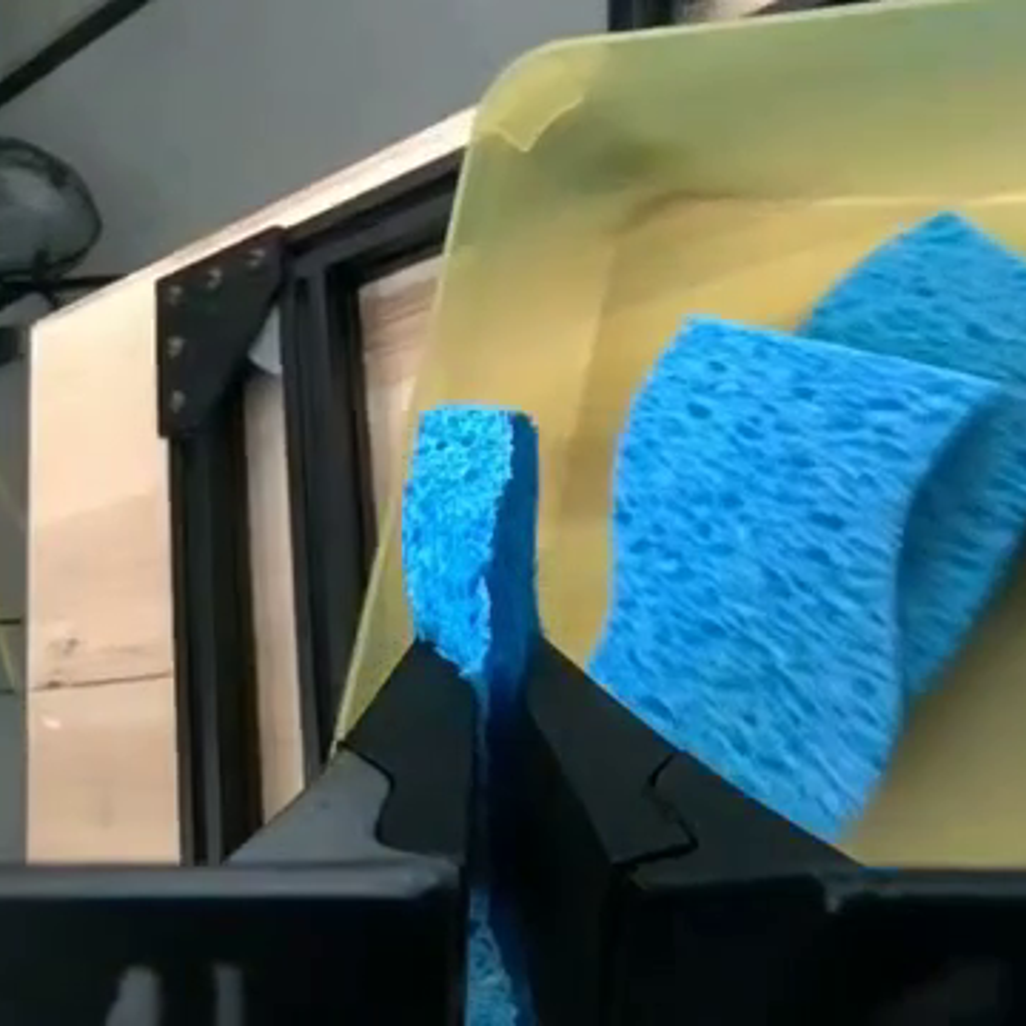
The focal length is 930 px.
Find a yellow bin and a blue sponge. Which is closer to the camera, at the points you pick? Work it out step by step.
Yellow bin: at (702, 158), depth ≈ 23.3 cm
Blue sponge: at (790, 431), depth ≈ 18.9 cm
Depths: 18.9 < 23.3
Closer: blue sponge
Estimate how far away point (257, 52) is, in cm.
159.3
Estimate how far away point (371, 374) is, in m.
0.299
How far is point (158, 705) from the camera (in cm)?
34.2
